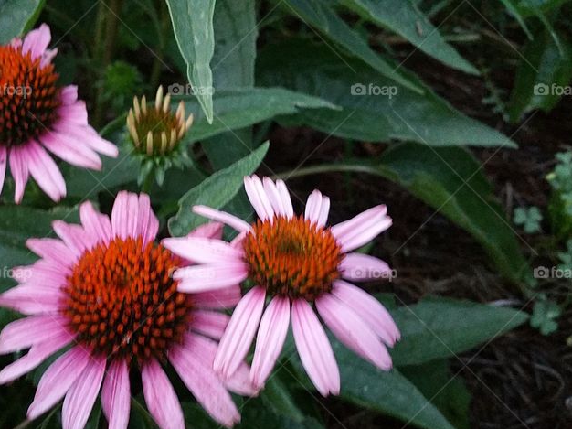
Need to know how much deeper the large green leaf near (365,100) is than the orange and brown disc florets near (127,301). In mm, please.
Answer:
Just about 138 mm.
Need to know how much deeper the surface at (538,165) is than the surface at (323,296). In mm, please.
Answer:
Just about 198 mm.
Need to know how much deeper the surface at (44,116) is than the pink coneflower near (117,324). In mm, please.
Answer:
Just about 71 mm.
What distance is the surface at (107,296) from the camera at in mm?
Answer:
It's roughly 260 mm from the lens.
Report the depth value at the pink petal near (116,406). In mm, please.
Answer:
260 mm, roughly.
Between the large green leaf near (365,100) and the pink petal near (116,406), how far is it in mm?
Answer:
Around 193 mm.
